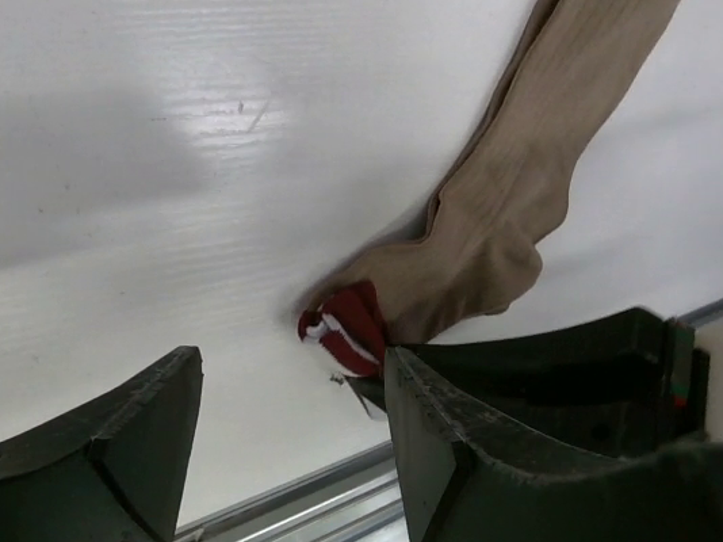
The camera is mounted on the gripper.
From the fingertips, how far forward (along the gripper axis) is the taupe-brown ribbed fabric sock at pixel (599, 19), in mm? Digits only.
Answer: 152
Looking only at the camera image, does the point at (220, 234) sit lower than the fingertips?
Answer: no
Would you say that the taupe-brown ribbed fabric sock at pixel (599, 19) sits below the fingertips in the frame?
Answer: no
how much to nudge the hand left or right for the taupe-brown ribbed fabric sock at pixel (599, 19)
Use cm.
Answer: 12.9 right
